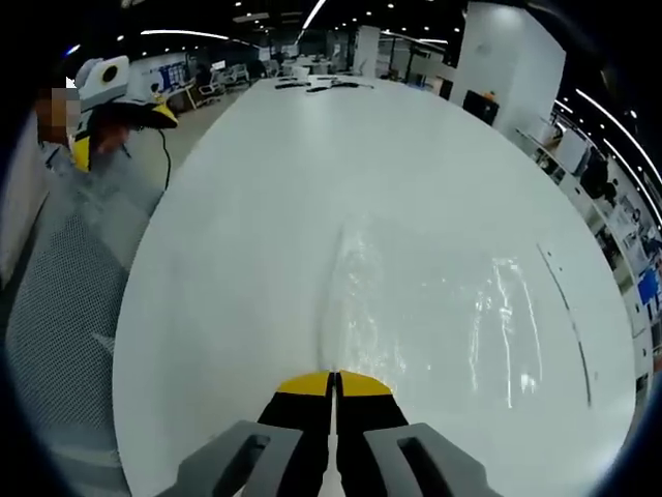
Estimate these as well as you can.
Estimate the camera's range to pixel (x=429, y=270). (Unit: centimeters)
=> 19.8cm
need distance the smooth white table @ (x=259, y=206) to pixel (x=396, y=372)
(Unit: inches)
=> 8.6in
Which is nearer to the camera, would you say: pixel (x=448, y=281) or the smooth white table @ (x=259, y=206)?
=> pixel (x=448, y=281)
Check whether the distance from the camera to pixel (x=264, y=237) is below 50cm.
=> yes
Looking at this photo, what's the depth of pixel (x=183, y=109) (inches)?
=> 123.5in
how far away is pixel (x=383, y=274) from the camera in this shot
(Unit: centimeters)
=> 19.2cm
